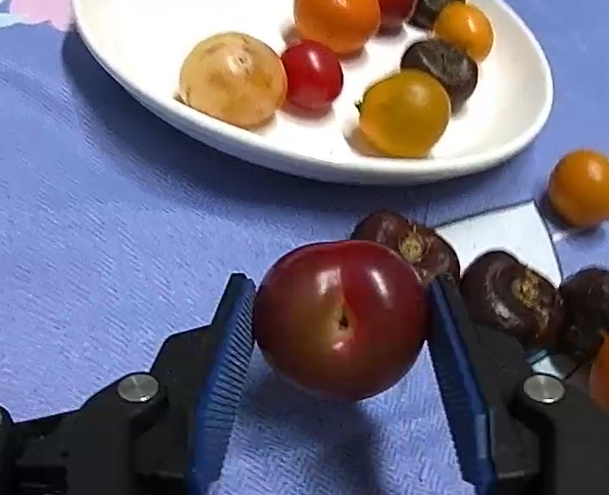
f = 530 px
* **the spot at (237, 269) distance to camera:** 180mm
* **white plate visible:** True
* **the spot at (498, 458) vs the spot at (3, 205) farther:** The spot at (3, 205)
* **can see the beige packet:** False
